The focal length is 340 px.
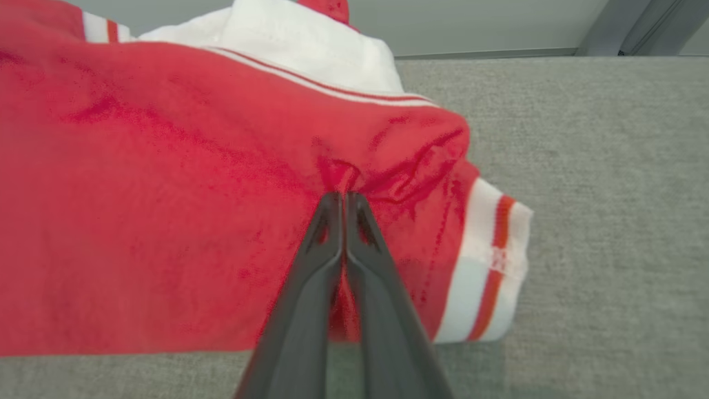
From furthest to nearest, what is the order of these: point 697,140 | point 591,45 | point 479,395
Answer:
1. point 591,45
2. point 697,140
3. point 479,395

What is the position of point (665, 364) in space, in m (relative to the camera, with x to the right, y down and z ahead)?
(0.080, 0.042, 0.089)

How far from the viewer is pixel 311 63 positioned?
13.1cm

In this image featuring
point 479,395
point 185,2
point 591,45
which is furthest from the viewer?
point 591,45

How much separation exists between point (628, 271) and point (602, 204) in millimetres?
21

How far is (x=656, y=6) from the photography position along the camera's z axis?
37.2 centimetres

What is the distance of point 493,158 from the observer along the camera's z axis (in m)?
0.12

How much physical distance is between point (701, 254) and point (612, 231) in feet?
0.08

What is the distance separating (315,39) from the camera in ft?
0.44

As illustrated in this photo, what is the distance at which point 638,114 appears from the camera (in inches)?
5.08

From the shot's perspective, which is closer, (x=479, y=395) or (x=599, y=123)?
(x=479, y=395)

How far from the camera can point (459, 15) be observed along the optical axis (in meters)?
0.41

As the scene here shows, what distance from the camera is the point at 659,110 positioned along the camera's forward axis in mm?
130

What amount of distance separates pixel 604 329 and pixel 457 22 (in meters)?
0.41

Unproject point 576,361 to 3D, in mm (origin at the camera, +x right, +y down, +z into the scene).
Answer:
(57, 42, 91)

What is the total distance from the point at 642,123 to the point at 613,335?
8.2 centimetres

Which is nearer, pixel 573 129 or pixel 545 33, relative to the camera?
pixel 573 129

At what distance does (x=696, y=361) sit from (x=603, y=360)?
0.02 m

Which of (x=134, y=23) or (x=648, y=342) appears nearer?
(x=648, y=342)

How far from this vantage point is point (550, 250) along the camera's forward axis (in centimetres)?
10.4

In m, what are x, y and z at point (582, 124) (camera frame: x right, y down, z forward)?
(0.084, -0.028, 0.127)

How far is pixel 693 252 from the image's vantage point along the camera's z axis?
100 millimetres

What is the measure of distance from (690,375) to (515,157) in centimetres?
7.4
